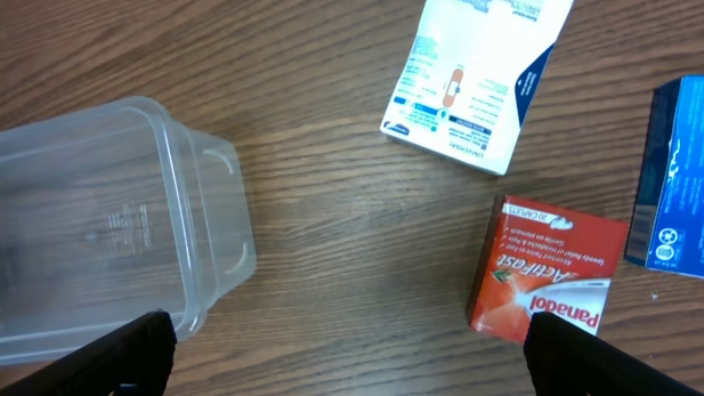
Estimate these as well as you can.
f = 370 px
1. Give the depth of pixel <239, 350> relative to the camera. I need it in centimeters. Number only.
29.6
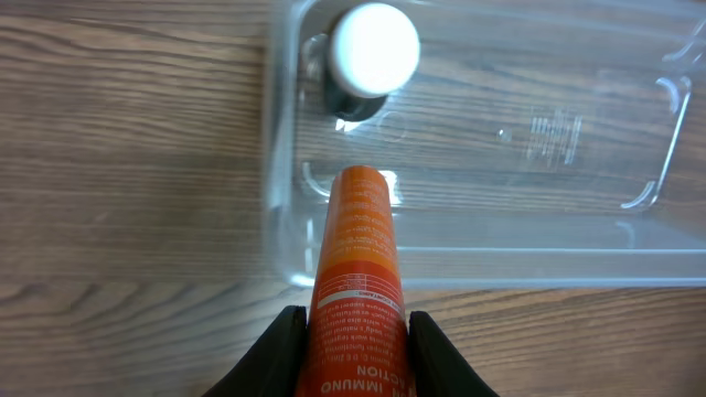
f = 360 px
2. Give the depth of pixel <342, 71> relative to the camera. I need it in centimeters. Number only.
13.3
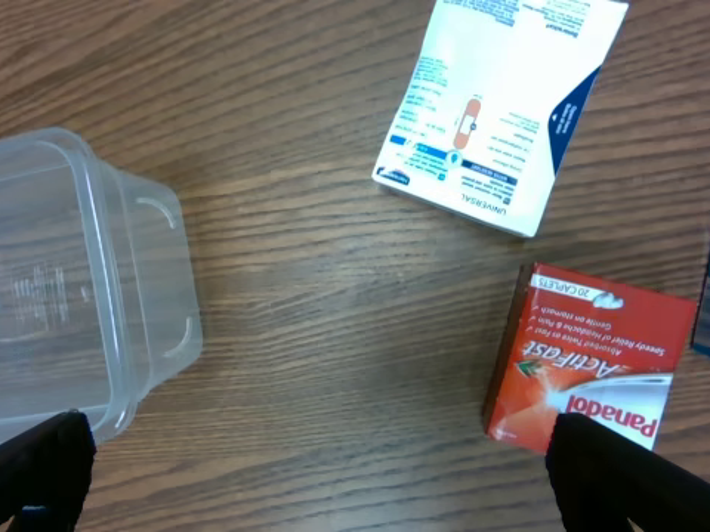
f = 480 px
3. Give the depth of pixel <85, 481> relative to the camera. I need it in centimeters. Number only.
9.0
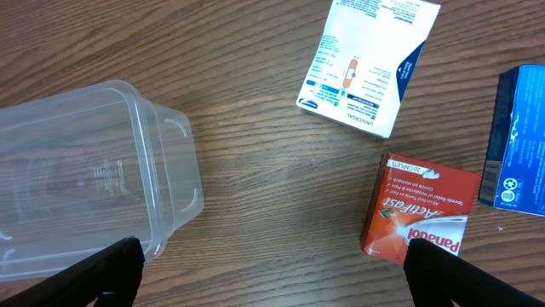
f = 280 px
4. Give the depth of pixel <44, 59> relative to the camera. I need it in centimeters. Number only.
32.8
